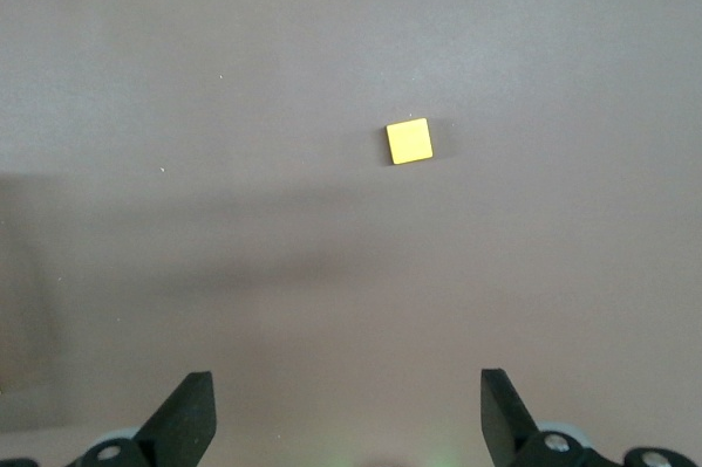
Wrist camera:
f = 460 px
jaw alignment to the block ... right 0.057 m, up 0.099 m
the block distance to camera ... 0.579 m
